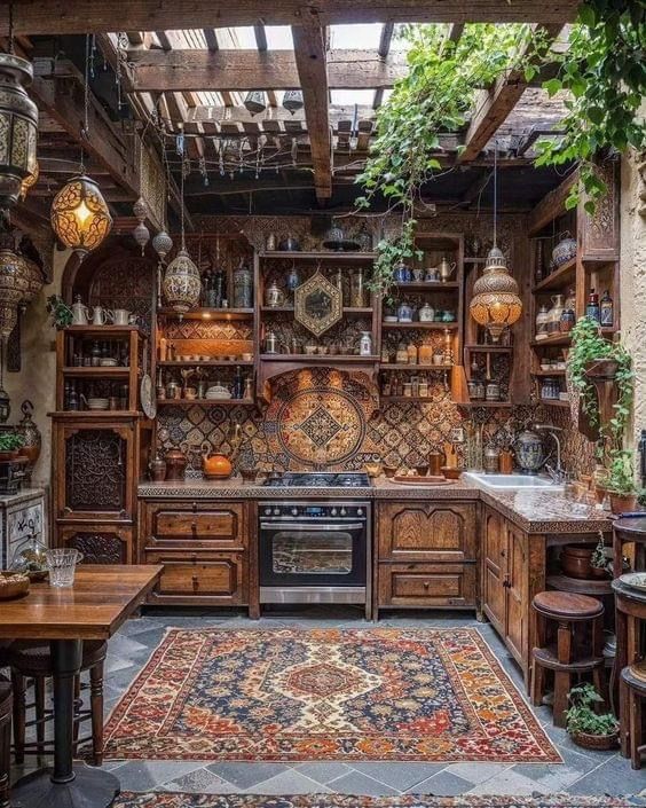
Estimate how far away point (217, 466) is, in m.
5.469
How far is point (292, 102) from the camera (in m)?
3.682
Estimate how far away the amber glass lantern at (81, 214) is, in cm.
288.3
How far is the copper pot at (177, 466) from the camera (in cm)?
551.2
